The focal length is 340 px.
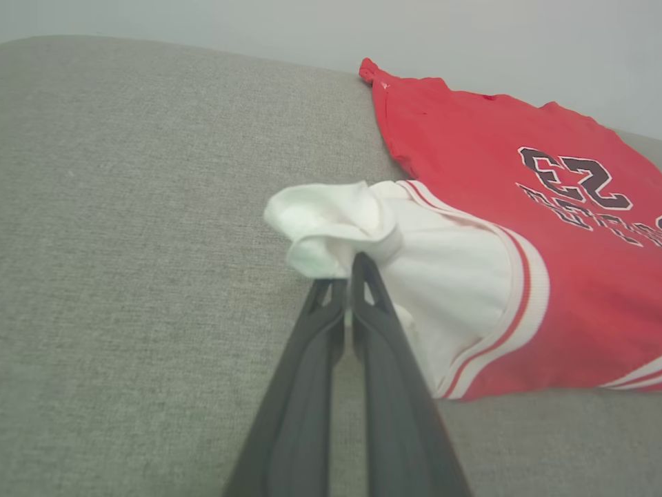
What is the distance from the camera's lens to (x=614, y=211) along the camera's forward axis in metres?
0.253

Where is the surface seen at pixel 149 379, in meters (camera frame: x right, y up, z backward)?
(-0.080, -0.058, -0.155)

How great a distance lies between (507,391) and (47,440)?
0.208 m

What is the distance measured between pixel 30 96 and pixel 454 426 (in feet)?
1.263

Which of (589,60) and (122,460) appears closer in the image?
(122,460)

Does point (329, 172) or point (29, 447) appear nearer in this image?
point (29, 447)

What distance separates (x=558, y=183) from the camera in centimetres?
26.8

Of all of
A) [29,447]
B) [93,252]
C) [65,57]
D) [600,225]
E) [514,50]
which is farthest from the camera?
[514,50]

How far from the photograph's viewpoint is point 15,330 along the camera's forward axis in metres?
0.160

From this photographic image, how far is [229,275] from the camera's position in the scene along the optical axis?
0.187 meters

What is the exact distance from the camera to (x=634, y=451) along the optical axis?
0.162 meters

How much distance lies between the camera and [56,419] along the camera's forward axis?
0.143m

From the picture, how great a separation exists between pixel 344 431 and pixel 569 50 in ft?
2.227

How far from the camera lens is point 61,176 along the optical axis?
217 mm

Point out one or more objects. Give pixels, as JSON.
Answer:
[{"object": "white sleeve", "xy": [334, 221]}]

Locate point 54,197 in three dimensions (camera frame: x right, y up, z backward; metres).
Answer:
(-0.164, 0.031, -0.206)

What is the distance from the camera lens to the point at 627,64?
0.521 meters

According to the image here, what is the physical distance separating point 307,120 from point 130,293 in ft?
0.642
